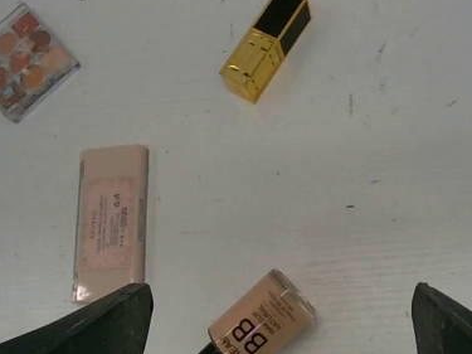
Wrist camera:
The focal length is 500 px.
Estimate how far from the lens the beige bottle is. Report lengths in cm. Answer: Maybe 26.5 centimeters.
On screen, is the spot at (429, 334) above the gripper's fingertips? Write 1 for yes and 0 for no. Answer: 0.
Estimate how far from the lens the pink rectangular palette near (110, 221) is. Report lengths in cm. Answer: Maybe 32.0 centimeters.
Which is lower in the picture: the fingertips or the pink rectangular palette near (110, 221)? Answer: In the picture, the fingertips appear lower than the pink rectangular palette near (110, 221).
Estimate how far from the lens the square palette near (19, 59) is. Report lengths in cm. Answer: Maybe 36.5 centimeters.
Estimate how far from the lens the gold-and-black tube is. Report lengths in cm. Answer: Maybe 31.6 centimeters.
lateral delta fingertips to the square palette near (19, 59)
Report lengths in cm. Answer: It comes to 20.6 centimeters left.
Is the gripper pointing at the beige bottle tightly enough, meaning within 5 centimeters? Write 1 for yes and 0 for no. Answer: 0
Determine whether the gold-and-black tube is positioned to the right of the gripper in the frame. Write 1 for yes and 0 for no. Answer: 0
